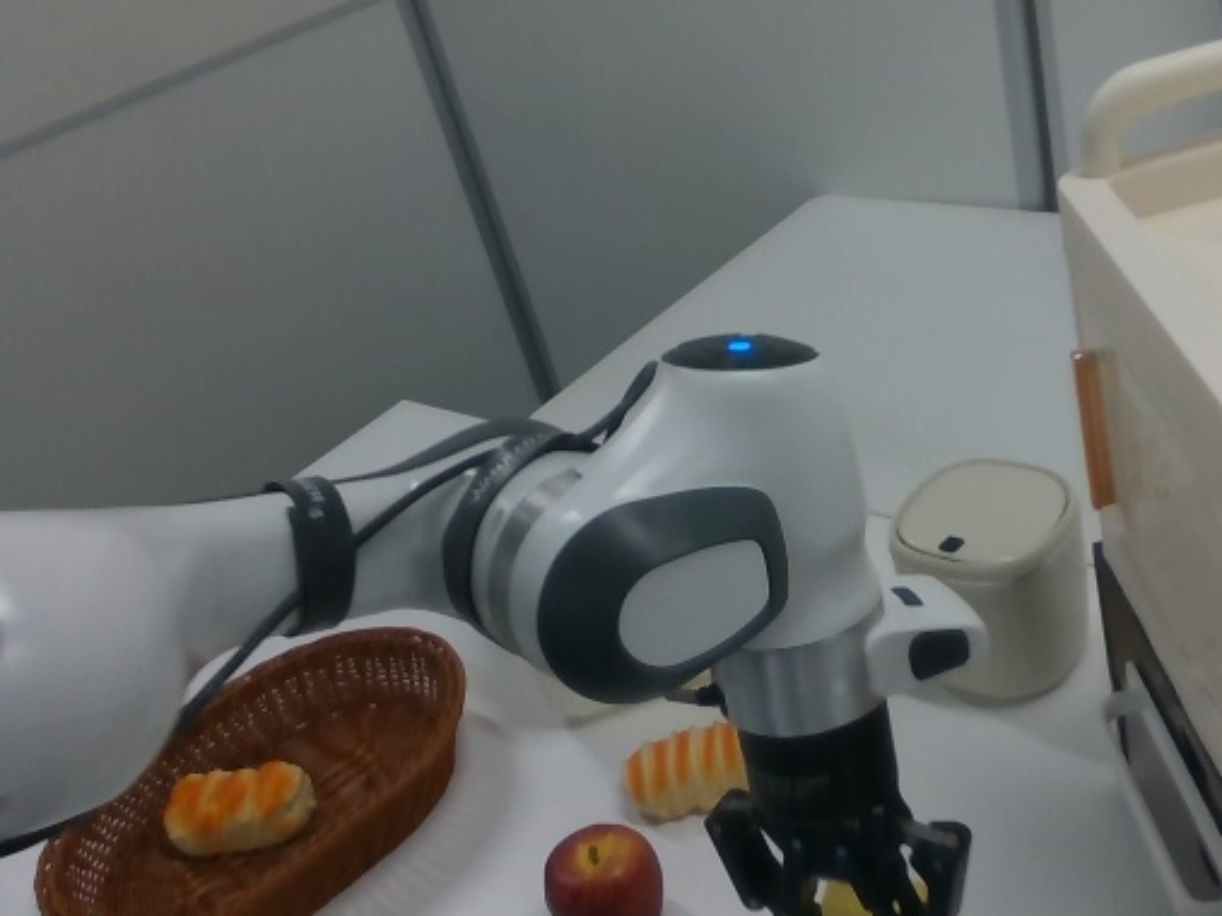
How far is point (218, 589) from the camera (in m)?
0.577
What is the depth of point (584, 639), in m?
0.578
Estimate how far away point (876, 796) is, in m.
0.701
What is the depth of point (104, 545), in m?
0.487
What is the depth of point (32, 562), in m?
0.465
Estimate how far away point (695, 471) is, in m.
0.602
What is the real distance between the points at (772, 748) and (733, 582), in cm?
12.3
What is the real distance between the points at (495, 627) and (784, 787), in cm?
16.4
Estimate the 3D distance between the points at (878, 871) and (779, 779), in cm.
8.0
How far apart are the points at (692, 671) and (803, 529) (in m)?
0.078
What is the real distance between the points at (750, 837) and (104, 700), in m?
0.380
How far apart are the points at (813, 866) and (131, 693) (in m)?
0.376
